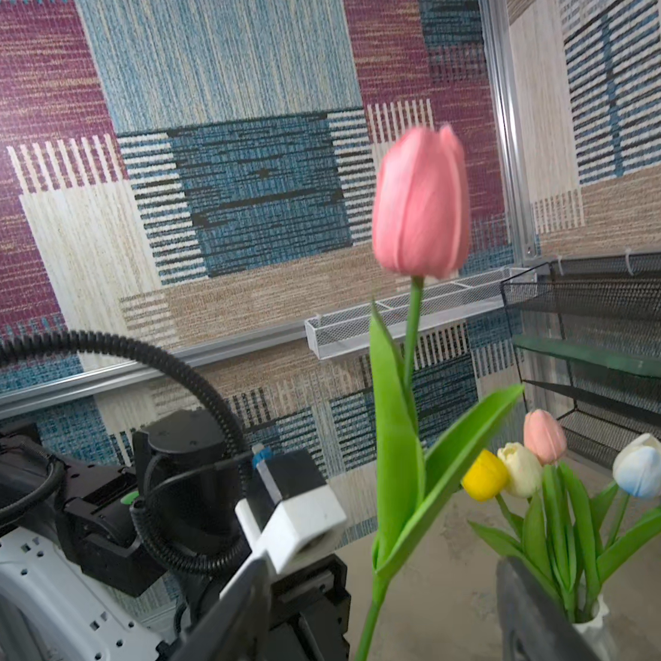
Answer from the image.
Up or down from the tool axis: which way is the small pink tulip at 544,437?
Down

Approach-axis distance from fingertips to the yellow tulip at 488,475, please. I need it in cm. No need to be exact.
18 cm

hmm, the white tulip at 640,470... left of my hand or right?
Right

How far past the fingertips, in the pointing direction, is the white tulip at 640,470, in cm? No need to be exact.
16 cm

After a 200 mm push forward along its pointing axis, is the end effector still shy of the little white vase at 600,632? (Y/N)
N

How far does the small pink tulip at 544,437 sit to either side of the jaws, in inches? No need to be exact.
Right by 5 in

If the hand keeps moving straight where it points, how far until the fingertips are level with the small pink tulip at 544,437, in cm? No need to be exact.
20 cm

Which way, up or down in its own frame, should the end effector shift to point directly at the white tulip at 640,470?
Down

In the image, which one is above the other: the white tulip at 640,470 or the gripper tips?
The white tulip at 640,470

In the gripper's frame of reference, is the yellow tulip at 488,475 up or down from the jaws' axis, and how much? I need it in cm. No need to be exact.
Down by 13 cm

